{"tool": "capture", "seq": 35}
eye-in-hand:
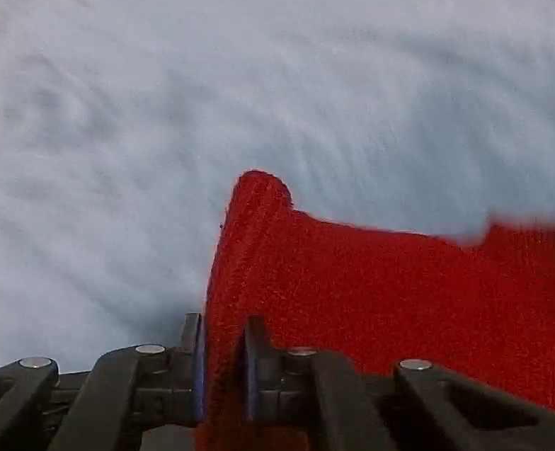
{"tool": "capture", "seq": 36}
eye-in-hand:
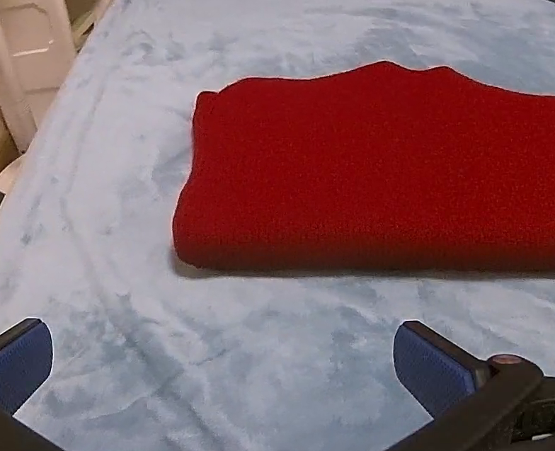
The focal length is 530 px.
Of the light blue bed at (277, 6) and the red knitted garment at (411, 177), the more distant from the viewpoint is the light blue bed.
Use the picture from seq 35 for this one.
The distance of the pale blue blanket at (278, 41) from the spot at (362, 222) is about 23 centimetres.
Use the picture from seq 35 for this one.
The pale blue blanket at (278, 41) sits 50 centimetres from the camera.
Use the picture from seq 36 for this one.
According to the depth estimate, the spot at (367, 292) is 43 centimetres from the camera.
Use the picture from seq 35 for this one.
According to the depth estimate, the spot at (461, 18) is 60 centimetres from the camera.
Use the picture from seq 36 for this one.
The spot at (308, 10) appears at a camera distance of 86 centimetres.
